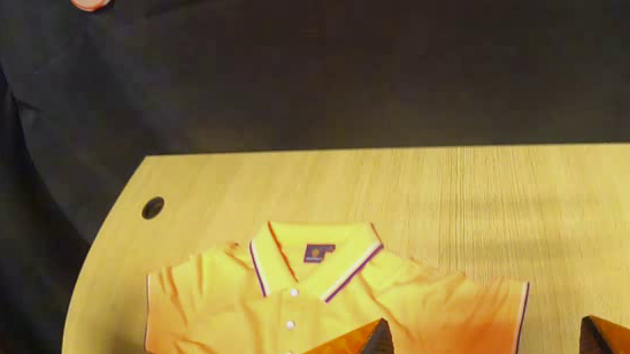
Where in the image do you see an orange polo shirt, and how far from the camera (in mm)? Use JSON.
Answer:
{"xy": [313, 306], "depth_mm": 411}

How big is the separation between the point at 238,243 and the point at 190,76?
29.1cm

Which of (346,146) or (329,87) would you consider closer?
(329,87)

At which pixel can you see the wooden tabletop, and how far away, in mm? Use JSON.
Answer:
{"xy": [543, 202], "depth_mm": 397}

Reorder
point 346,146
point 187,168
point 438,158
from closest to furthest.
point 438,158
point 346,146
point 187,168

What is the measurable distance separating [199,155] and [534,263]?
0.639m

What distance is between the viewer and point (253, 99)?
0.560m

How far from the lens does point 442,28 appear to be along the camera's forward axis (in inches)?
13.95

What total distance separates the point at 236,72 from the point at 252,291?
33.1 cm

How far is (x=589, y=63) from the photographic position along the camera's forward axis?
12.35 inches

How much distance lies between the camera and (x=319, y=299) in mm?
415

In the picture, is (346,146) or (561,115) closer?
(561,115)

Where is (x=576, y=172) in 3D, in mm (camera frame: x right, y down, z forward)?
(347, -4, 407)

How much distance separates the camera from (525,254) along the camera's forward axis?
356 mm

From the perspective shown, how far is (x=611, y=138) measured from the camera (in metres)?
0.400

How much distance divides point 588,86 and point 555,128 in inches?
3.75

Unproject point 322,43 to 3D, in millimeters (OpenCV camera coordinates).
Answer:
(-2, -181, 429)

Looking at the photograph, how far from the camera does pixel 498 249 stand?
0.376m

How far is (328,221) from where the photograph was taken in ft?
1.668
